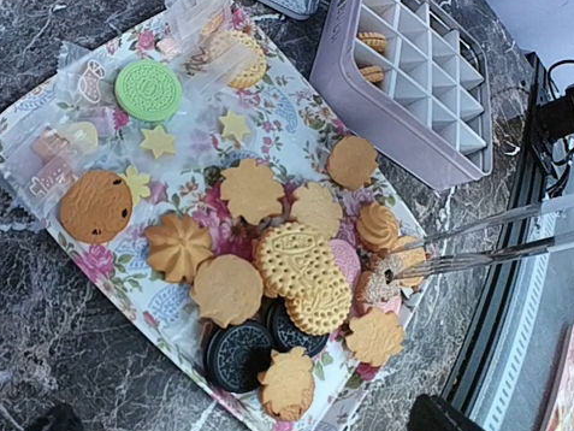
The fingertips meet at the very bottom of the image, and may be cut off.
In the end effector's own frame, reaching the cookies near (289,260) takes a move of 0.026 m right, 0.040 m down and 0.148 m forward.
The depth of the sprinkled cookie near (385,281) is 0.294 m.
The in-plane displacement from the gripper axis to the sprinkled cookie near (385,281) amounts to 0.106 m right and 0.081 m down.
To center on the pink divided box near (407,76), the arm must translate right.
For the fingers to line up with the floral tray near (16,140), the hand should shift 0.129 m left.
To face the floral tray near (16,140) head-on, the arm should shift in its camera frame up.
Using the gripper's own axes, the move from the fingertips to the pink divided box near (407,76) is 0.135 m right, 0.061 m up and 0.269 m forward.
